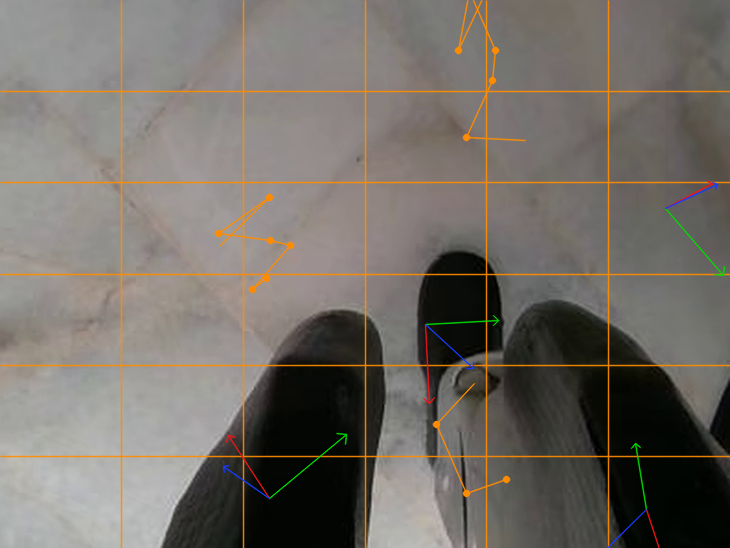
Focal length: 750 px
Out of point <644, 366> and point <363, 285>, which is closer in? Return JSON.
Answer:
{"estimate": "point <644, 366>"}
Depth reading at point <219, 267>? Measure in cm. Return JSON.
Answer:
{"estimate_cm": 65.6}
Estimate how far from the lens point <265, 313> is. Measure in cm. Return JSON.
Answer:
{"estimate_cm": 65.7}
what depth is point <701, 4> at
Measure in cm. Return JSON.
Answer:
{"estimate_cm": 64.6}
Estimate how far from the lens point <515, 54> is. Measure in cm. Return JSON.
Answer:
{"estimate_cm": 64.8}
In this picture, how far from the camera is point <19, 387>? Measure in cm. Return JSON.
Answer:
{"estimate_cm": 66.5}
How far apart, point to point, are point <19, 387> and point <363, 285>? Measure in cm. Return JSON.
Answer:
{"estimate_cm": 31.5}
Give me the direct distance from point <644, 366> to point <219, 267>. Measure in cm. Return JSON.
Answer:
{"estimate_cm": 60.0}
